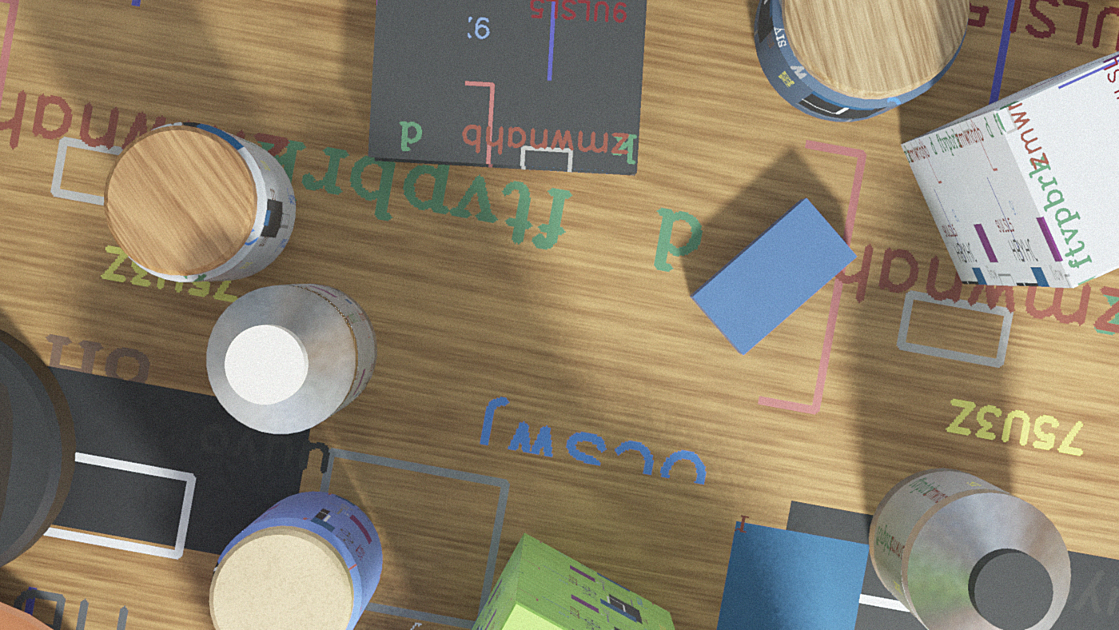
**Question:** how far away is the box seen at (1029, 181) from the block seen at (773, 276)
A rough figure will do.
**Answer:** around 8 in

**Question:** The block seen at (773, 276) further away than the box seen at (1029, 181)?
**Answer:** yes

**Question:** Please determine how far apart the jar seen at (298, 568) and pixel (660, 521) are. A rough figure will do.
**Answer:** around 8 in

